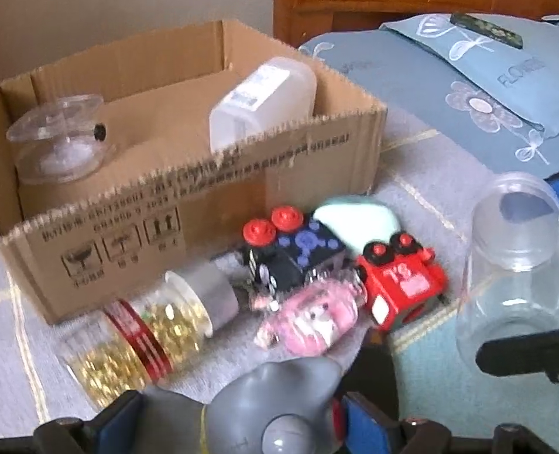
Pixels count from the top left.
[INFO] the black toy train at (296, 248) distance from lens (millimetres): 249
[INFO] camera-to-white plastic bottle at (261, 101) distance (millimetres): 271
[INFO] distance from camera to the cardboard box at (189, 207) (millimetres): 237
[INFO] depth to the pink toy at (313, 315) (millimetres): 219
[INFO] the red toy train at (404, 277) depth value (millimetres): 238
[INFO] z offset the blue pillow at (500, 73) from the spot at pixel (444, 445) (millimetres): 623
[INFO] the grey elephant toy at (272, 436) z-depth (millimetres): 110
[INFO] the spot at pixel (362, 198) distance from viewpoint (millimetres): 295
